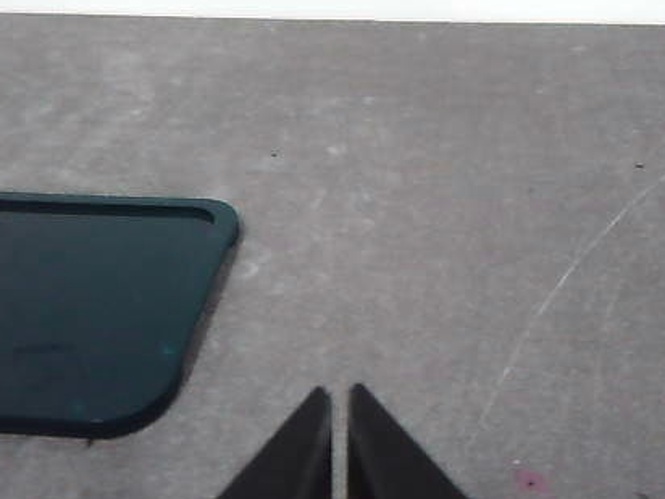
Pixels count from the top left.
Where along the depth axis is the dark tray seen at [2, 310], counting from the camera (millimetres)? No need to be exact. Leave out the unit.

328

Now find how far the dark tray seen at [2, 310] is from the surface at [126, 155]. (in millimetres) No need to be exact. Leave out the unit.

160

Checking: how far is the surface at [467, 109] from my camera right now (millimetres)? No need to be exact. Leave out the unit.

515

